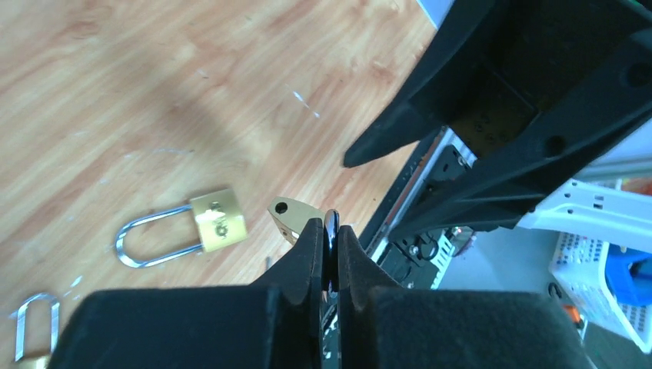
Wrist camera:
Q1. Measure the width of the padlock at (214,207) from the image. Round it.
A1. 5 centimetres

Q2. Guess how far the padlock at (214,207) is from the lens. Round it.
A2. 33 centimetres

